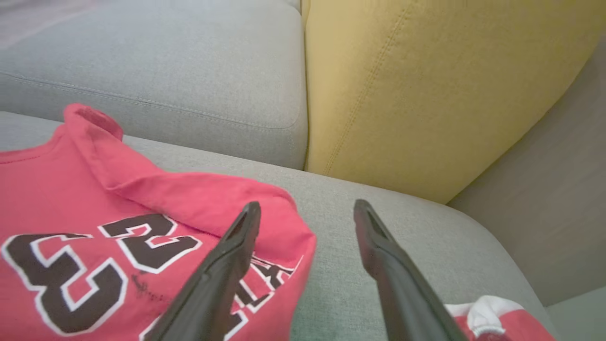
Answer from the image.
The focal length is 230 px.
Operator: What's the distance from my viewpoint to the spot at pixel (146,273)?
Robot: ~117 mm
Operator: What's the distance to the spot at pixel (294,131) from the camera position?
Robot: ~433 mm
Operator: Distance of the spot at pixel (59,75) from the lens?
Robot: ~342 mm
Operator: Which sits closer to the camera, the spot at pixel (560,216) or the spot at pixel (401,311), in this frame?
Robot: The spot at pixel (401,311)
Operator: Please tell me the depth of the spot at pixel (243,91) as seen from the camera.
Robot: ~418 mm
